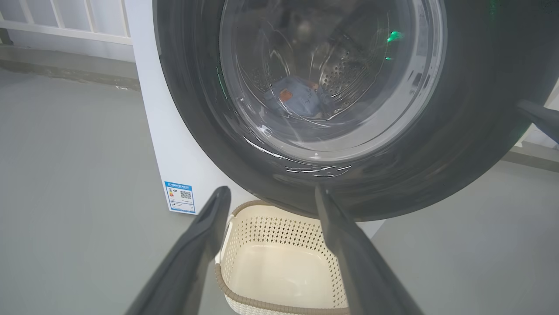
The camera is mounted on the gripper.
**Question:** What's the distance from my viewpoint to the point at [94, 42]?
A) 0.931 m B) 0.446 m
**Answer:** A

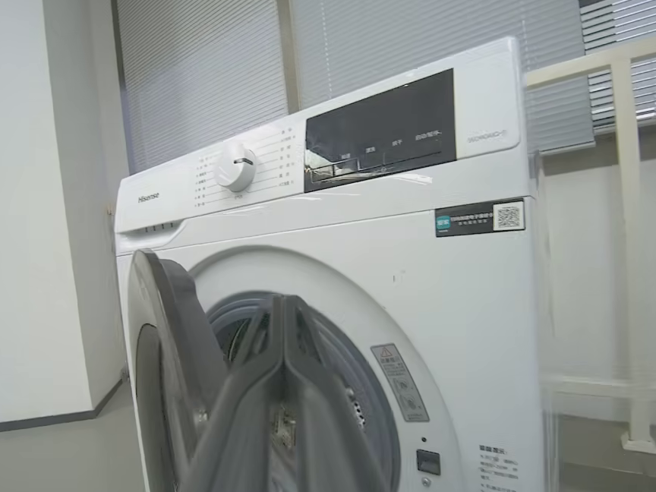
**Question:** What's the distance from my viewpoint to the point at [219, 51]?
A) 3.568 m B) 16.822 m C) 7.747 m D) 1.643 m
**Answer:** D

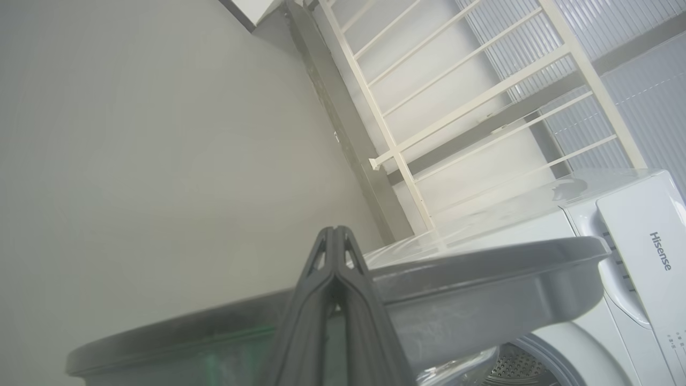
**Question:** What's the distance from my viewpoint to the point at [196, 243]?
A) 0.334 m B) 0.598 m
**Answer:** B

